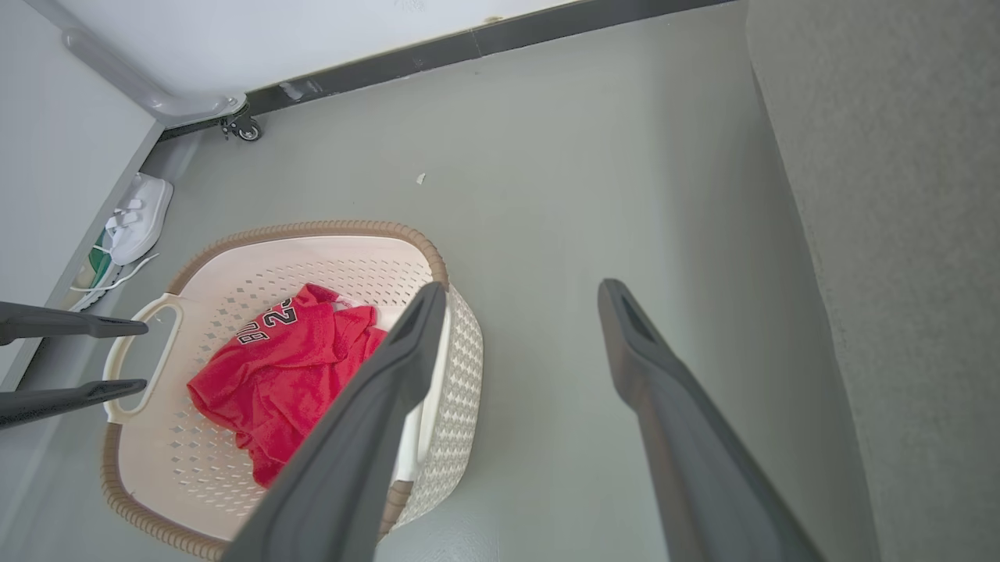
**What's the camera's distance to the caster wheel at (251, 133)? Tell me briefly.**
Estimated at 67.4 cm.

**Which is the closer of the two, the basket at (178, 485) or the white shoe at (133, 227)? Tell me briefly.**
Looks like the basket.

**Any idea how far the dark baseboard at (366, 69) is from the basket at (178, 485)? Tell me briefly.**
Around 60.6 cm, point to point.

**What's the range from the camera to the dark baseboard at (366, 69)? Tell me briefly.**
Its depth is about 62.3 cm.

